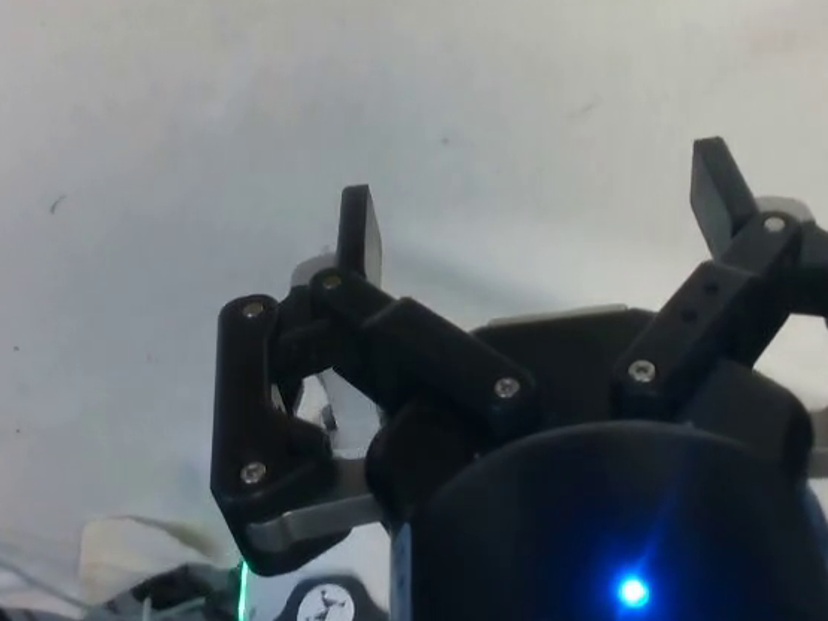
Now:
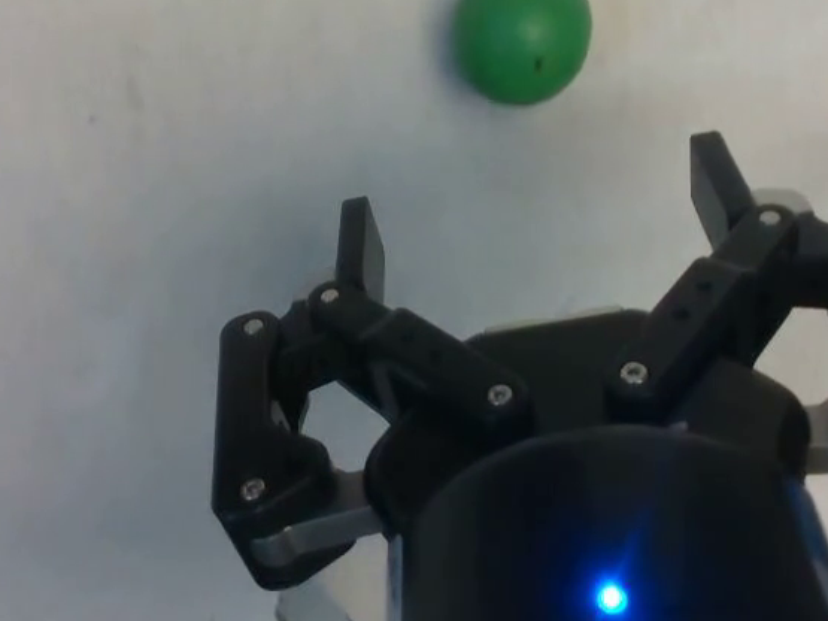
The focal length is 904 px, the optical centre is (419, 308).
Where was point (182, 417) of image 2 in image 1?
[274, 152]
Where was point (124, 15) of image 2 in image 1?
out of view
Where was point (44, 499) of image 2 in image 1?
[151, 207]
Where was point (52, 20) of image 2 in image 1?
out of view
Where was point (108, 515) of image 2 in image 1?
[198, 232]
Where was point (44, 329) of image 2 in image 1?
[185, 51]
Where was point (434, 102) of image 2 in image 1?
out of view
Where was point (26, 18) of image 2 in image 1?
out of view
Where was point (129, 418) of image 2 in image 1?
[233, 145]
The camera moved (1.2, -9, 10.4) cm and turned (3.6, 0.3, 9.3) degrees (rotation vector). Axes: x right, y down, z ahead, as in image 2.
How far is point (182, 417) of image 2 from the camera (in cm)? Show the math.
Same point in image 1: (274, 152)
Lens distortion: small
Corrected for the turn = (274, 152) rotated by (-3.6, -0.3, -9.3) degrees = (252, 235)
Disparity in y = 235 - 417 = -182 px
Pixels from centre = 235 - 308 = -73 px
Depth = (focal length * move down - pixels from centre * move ahead) / disparity = (904 * (-9) - (-73) * 10.4) / (-182) = (-8136 - (-759.2)) / (-182) = -7376.8 / (-182) = 40.5 cm
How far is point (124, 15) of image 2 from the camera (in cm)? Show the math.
Same point in image 1: out of view, so can't triangulate
Depth ≈ 29.5 cm
